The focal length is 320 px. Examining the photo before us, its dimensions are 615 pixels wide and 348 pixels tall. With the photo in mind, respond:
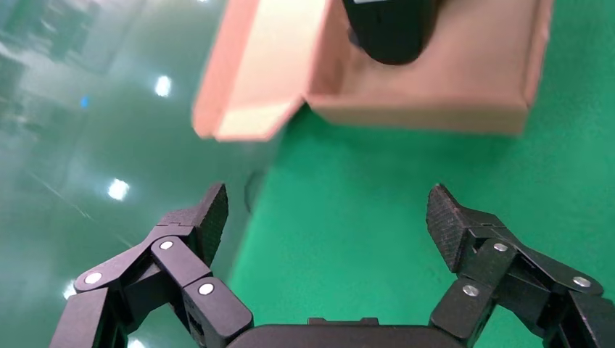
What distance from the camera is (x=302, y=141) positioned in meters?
0.344

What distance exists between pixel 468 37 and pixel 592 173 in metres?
0.147

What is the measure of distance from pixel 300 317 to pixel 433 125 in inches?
8.48

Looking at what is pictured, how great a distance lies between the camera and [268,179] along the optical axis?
35.5 centimetres

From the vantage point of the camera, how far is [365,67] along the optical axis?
1.067ft

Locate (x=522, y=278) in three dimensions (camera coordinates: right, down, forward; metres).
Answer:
(0.068, 0.032, 0.100)

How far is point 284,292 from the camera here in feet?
1.040

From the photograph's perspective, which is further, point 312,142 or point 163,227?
point 312,142

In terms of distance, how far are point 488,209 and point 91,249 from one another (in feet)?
1.804

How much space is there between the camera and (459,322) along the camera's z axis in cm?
7.5

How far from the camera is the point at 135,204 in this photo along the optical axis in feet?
1.532

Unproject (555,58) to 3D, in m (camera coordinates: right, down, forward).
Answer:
(0.195, -0.094, 0.246)

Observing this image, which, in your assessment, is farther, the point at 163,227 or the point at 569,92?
the point at 569,92

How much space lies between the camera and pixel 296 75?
1.203ft

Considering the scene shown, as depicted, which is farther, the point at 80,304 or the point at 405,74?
the point at 405,74

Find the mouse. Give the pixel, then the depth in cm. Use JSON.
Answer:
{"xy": [392, 32], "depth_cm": 27.8}

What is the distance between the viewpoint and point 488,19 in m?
0.272

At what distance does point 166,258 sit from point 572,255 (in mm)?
261
